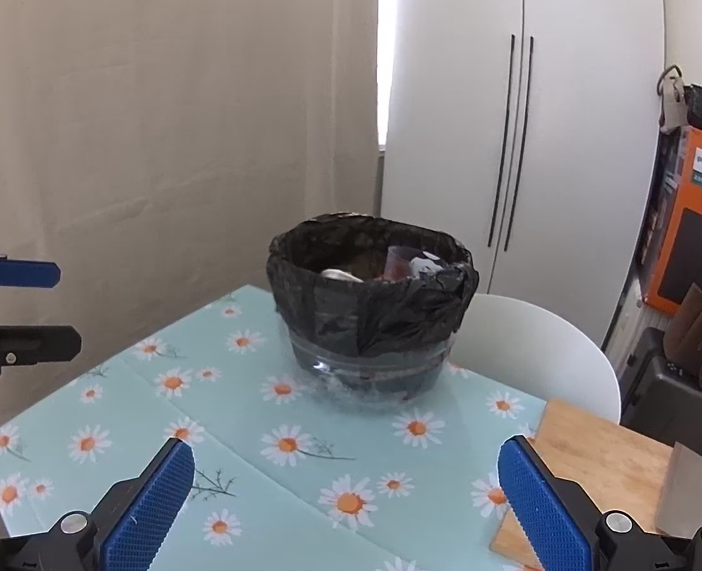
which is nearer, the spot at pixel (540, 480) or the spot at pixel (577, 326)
spot at pixel (540, 480)
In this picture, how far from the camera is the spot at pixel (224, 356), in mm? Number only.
564
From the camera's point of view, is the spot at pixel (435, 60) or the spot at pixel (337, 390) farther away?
spot at pixel (435, 60)
